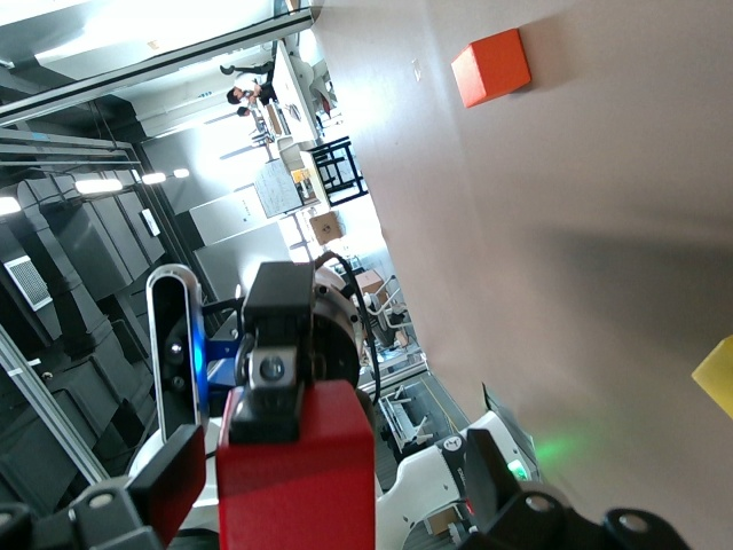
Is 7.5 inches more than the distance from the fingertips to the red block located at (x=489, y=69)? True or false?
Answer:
False.
